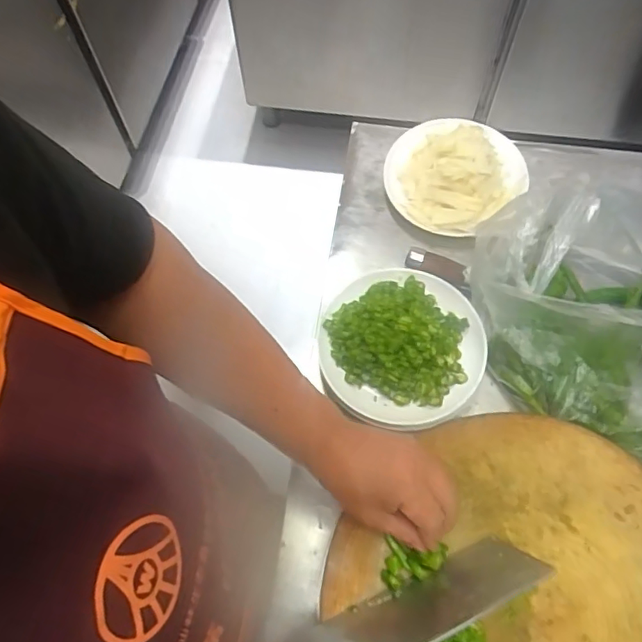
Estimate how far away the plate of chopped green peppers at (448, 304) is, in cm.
62.7
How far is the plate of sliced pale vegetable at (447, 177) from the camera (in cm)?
72.9
